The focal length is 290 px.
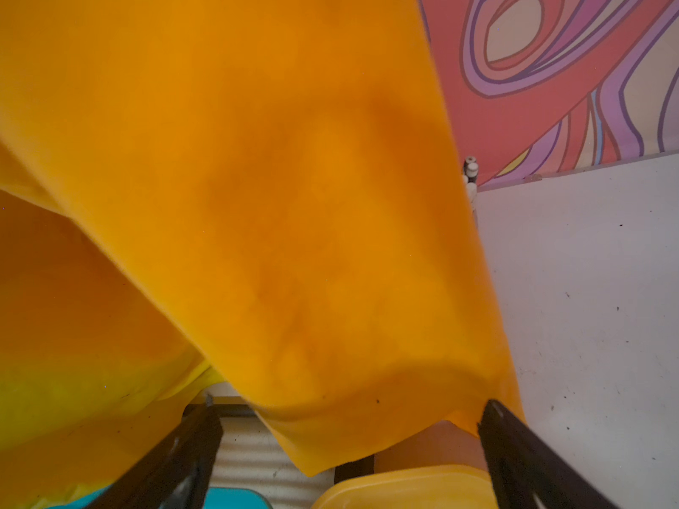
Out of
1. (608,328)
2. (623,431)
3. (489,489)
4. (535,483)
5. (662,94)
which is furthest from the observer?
(662,94)

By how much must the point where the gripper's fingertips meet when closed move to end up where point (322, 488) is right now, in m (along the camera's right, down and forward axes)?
(-0.020, 0.147, 0.164)

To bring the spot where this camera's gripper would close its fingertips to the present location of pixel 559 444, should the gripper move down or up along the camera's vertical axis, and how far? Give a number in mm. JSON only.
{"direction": "down", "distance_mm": 91}

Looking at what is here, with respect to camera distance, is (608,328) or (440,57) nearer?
(608,328)

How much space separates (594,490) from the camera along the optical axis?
0.059 meters

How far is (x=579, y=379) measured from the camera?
0.788 ft

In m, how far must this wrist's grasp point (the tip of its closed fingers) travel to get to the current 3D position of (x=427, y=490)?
0.167

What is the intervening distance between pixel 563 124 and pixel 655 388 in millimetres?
309

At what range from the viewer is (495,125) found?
0.388m

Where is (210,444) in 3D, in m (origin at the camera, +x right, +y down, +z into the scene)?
(-0.036, 0.050, 0.083)

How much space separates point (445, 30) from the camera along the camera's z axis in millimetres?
331

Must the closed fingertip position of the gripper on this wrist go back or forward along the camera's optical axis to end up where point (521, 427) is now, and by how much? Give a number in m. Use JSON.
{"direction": "back", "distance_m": 0.018}

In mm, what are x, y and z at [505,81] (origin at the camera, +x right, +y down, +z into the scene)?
(212, -205, 352)

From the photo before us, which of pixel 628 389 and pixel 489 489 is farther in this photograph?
pixel 628 389

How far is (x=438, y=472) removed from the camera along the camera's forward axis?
0.188m

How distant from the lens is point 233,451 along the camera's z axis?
0.310 m

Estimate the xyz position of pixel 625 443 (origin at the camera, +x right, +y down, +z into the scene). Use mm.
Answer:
(217, 134, 206)

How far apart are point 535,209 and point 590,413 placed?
0.777ft

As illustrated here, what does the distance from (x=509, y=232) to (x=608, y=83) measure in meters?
0.201

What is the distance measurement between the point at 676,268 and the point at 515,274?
13.9cm

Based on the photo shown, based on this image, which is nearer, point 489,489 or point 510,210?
point 489,489

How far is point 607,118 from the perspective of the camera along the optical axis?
1.170ft

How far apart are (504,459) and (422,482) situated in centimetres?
15.1

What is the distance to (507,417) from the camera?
8.2 centimetres

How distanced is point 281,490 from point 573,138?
53.1 centimetres

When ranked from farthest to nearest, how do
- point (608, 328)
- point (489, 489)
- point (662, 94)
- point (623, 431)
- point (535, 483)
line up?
point (662, 94) > point (608, 328) > point (623, 431) > point (489, 489) > point (535, 483)

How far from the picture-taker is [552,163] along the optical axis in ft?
1.331
